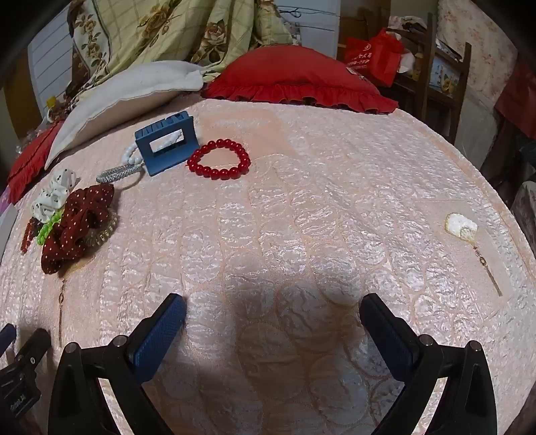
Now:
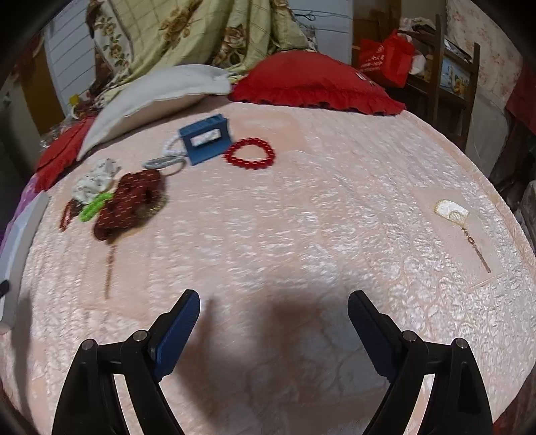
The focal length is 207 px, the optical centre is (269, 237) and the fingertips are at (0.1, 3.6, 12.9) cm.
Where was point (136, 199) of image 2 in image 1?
[79, 226]
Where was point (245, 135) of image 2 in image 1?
[215, 136]
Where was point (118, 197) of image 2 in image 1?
[65, 220]
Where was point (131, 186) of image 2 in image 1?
[77, 207]
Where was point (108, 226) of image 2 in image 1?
[54, 258]
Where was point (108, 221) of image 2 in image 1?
[52, 252]
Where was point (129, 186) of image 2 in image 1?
[75, 206]
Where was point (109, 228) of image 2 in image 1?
[56, 260]
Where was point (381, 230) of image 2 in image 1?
[388, 265]
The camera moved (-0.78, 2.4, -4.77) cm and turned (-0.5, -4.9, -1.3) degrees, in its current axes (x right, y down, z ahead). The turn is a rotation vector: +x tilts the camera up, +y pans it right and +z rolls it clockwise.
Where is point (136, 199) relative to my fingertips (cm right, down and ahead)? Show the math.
In image 1: (79, 226)
Lens distortion: too large to triangulate
Depth ≈ 16.7 cm
Right of the camera ≈ -12.8 cm
Down from the camera ≈ -3.7 cm
Offset = (right, down, depth) - fingertips = (-12.8, -3.7, 16.7) - (0.1, 3.6, 12.9) = (-12.9, -7.3, 3.8) cm
Is that point where the fingertips would close? no
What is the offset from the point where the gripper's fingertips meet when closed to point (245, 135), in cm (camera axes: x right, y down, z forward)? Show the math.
In image 1: (215, 136)
Lens distortion: too large to triangulate
Depth ≈ 27.3 cm
Right of the camera ≈ -3.4 cm
Down from the camera ≈ -14.9 cm
Offset = (right, down, depth) - fingertips = (-3.4, -14.9, 27.3) - (0.1, 3.6, 12.9) = (-3.5, -18.5, 14.4) cm
Is that point where the fingertips would close? no
